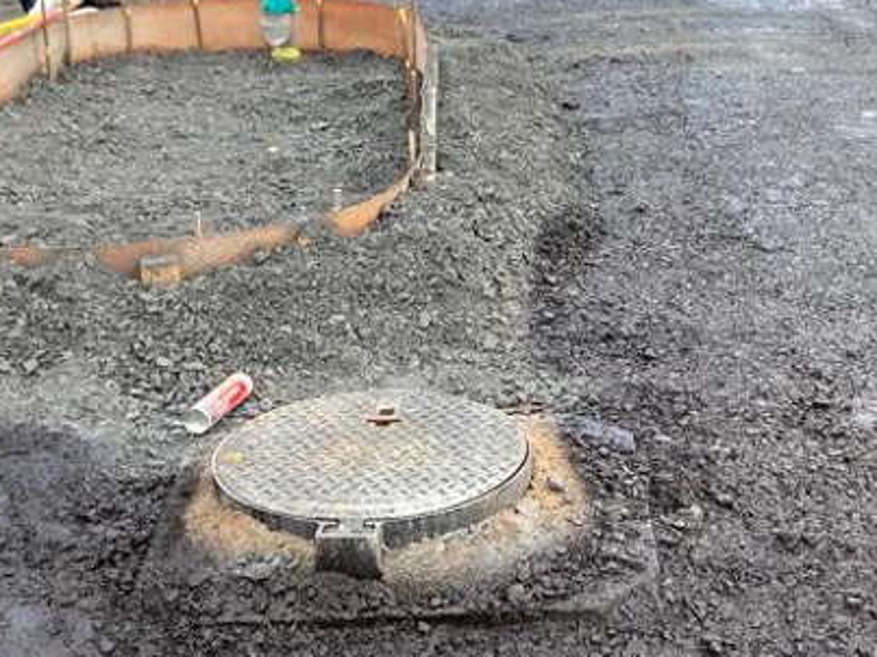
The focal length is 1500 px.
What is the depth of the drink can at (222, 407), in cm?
434.8
